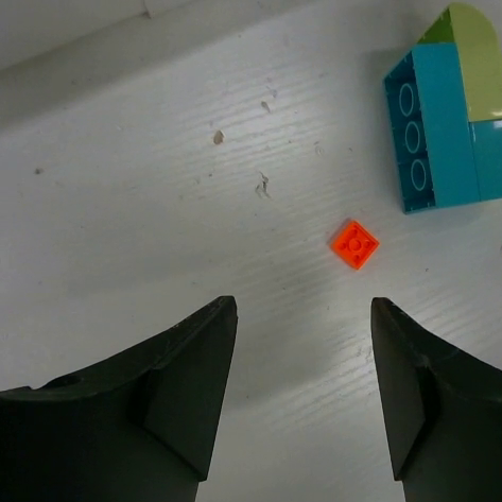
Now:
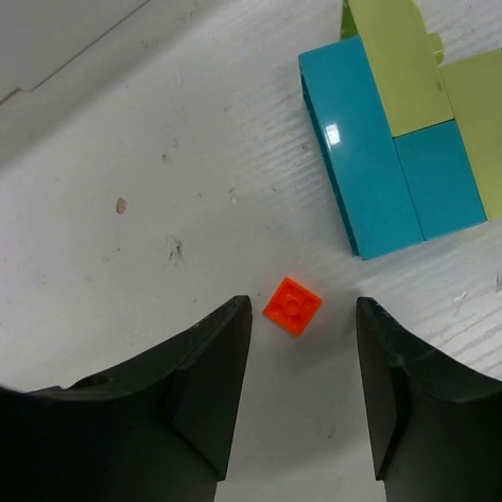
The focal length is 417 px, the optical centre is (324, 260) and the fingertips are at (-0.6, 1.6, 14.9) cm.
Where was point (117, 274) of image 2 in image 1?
[205, 196]
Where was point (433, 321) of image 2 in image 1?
[453, 273]
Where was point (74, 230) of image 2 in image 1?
[171, 151]
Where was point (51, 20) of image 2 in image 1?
out of view
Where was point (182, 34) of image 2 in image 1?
[293, 5]
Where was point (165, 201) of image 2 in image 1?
[258, 141]
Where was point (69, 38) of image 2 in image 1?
out of view
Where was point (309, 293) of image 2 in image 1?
[370, 236]
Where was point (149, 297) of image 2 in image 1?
[232, 222]
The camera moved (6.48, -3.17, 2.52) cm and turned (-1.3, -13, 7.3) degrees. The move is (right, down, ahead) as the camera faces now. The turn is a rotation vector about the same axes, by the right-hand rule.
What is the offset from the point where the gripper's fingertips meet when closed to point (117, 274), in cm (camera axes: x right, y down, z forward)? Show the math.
Match in image 1: (205, 196)
Lens distortion: small
Corrected for the turn = (205, 196) rotated by (1.3, 13, -7.3) degrees = (295, 198)
Shift in x = 295 − 117 = 178 px
Pixels from centre = 295 − 324 = -29 px
Depth = (focal length × move right − pixels from centre × move ahead) / shift = (417 × 6.48 − (-29) × 2.52) / 178 = (2702.16 − (-73.08)) / 178 = 2775.24 / 178 = 15.6 cm
Right of the camera = (x − centre x) × depth / focal length = (117 − 324) × 15.6 / 417 = -7.7 cm
Down from the camera = (y − centre y) × depth / focal length = (274 − 260) × 15.6 / 417 = 0.5 cm
From the fingertips = (right, down, depth) − fingertips = (-7.7, 0.5, 15.6) − (-0.6, 1.6, 14.9) = (-7.1, -1.1, 0.7) cm
If I closed now, would that point be between the fingertips? no
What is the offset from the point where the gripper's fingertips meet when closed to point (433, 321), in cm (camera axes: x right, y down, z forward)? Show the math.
Match in image 1: (453, 273)
Lens distortion: small
Corrected for the turn = (453, 273) rotated by (1.3, 13, -7.3) degrees = (566, 240)
Shift in x = 566 − 433 = 133 px
Pixels from centre = 566 − 324 = 242 px
Depth = (focal length × move right − pixels from centre × move ahead) / shift = (417 × 6.48 − 242 × 2.52) / 133 = (2702.16 − 609.84) / 133 = 2092.32 / 133 = 15.7 cm
Right of the camera = (x − centre x) × depth / focal length = (433 − 324) × 15.7 / 417 = 4.1 cm
Down from the camera = (y − centre y) × depth / focal length = (321 − 260) × 15.7 / 417 = 2.3 cm
From the fingertips = (right, down, depth) − fingertips = (4.1, 2.3, 15.7) − (-0.6, 1.6, 14.9) = (4.7, 0.7, 0.8) cm
If I closed now, would that point be between the fingertips? maybe
